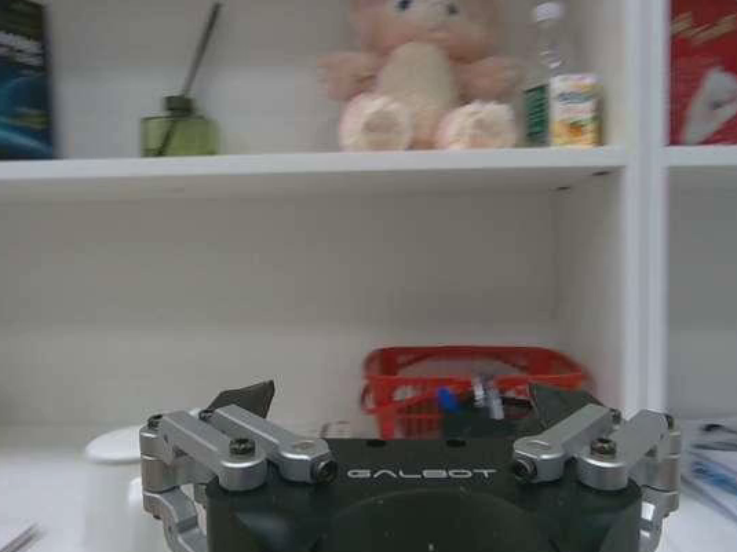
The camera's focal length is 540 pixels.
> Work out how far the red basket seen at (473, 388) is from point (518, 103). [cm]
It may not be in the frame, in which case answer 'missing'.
roughly 33.2 centimeters
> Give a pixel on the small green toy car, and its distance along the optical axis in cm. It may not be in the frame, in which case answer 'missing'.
missing
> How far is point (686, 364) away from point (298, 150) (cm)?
roughly 60.0 centimeters
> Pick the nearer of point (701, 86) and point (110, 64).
point (701, 86)
